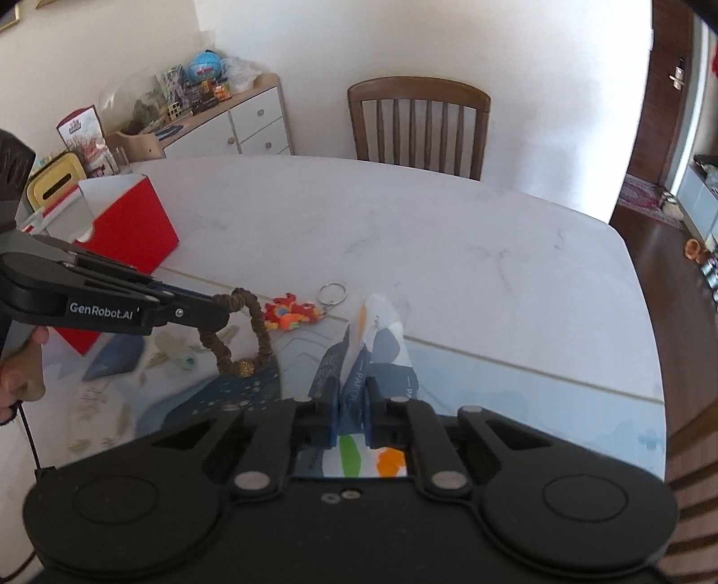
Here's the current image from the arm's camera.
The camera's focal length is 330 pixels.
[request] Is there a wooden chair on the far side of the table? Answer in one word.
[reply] Yes
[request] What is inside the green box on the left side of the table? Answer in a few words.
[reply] The box is red, not green.
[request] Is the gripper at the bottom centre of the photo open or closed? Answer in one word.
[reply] Closed
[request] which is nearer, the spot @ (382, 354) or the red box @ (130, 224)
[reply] That would be the spot @ (382, 354).
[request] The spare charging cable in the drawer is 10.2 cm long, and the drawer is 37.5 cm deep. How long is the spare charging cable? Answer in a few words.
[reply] 10.2 cm
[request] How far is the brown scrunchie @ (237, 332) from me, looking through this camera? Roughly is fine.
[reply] Its depth is about 0.30 meters.
